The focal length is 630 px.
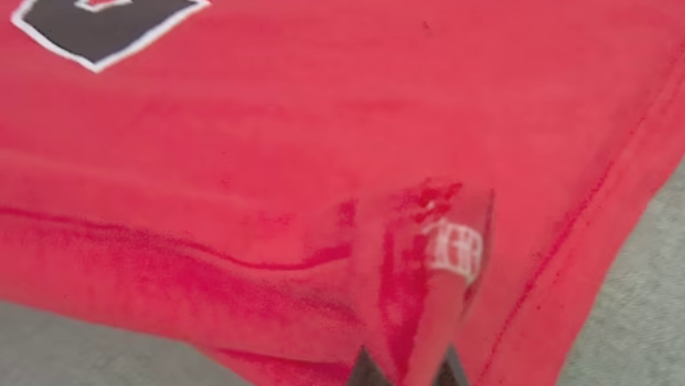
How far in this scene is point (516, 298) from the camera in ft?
0.50

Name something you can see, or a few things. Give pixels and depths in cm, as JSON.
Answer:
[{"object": "garment", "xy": [222, 36], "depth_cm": 20.4}]

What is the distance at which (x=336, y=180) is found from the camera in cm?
16.7

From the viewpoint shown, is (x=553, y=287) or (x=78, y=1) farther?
(x=78, y=1)

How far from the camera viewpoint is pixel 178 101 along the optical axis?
0.19 metres

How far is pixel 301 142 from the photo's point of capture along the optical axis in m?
0.18

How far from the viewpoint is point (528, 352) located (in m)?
0.15

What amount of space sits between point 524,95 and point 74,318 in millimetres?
138

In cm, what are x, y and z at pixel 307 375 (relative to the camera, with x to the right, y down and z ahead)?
(-0.8, 4.2, 14.4)

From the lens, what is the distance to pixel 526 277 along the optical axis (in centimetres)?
15.5

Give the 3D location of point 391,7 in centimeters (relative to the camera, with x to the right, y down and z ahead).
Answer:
(1.6, -5.9, 21.3)

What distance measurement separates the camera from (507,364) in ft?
0.47

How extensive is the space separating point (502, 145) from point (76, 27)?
0.432 feet

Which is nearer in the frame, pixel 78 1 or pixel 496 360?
pixel 496 360

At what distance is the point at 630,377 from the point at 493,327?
0.04m

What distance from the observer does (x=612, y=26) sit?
20.7cm

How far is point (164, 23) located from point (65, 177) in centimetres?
6.4
